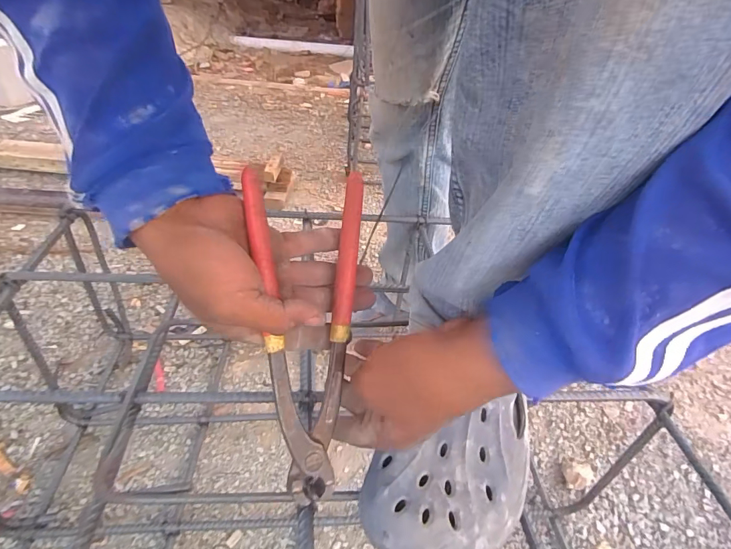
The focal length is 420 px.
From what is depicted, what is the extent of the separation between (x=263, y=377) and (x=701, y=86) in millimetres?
701

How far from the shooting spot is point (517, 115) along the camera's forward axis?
0.659 feet

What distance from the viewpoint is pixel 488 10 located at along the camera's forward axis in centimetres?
18.7

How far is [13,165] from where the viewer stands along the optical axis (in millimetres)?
1260

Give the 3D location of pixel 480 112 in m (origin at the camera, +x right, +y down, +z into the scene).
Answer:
(0.061, -0.087, 0.226)

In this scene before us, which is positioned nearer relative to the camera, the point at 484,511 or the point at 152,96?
the point at 152,96

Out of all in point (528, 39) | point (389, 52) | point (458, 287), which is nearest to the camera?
point (528, 39)

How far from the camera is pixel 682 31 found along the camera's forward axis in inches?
5.46

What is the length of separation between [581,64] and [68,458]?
2.370 feet

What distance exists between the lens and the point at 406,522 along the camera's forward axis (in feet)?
0.864

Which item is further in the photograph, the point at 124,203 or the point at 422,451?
the point at 422,451

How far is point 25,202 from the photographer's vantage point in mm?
1117

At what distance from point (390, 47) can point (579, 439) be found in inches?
25.62

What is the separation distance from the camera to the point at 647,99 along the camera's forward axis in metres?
0.158

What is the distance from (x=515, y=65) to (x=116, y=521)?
0.645m

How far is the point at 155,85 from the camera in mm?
242

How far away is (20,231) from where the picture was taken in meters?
1.035

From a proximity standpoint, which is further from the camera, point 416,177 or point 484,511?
point 416,177

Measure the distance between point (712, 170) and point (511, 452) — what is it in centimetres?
22.2

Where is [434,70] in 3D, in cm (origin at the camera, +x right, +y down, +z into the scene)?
(7.9, -23.1, 47.9)

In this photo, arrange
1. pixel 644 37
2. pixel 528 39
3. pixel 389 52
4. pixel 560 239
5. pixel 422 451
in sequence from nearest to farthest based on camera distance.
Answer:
pixel 644 37
pixel 528 39
pixel 560 239
pixel 422 451
pixel 389 52

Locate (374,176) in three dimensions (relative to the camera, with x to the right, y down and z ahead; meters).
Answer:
(0.030, -0.327, 1.410)

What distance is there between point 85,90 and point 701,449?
3.047 feet
